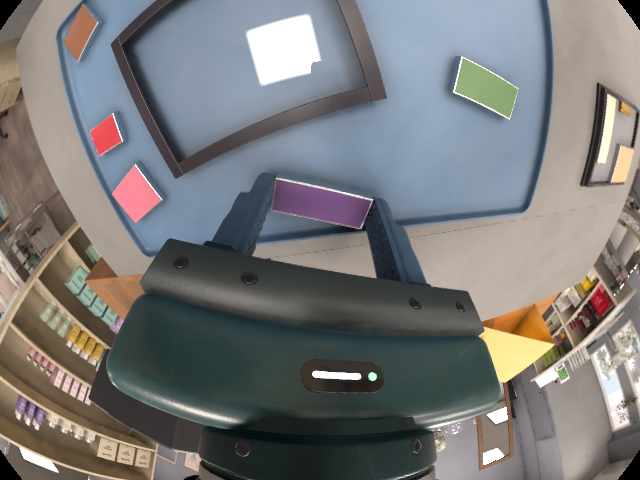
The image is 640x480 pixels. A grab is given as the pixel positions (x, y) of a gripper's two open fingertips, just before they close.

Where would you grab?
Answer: [[473, 120], [489, 56]]

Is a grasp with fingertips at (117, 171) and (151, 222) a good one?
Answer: Yes

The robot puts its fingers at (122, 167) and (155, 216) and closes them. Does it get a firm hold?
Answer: Yes

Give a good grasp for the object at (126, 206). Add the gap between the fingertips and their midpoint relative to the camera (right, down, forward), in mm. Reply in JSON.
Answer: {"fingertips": [[118, 166], [158, 219]], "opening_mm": 61, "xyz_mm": [-154, -39, 150]}

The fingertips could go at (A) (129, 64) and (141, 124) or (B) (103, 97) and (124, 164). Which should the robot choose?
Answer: B

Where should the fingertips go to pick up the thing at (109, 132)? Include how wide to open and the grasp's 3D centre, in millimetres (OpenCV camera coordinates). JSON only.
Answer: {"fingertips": [[100, 108], [118, 159]], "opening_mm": 48, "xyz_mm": [-166, -84, 114]}

